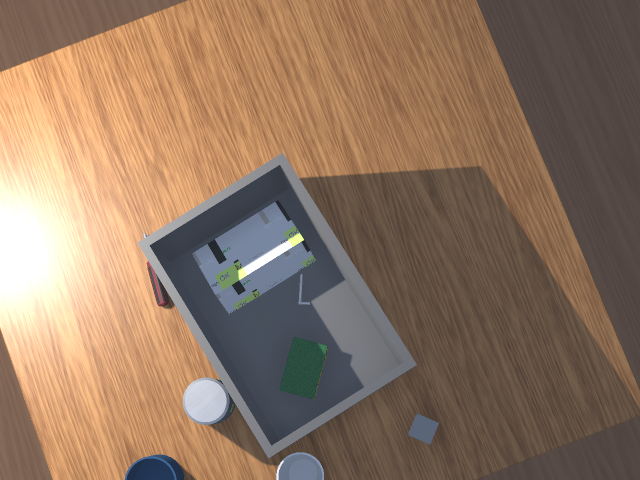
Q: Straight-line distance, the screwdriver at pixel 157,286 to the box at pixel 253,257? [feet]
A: ~0.6 feet
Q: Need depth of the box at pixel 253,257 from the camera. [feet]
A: ~6.7 feet
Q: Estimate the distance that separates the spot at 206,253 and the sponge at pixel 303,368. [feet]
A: ~0.8 feet
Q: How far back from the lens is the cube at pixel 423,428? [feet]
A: ~6.7 feet
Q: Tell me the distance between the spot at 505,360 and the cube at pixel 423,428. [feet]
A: ~0.6 feet
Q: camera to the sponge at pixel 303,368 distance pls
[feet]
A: ~6.8 feet
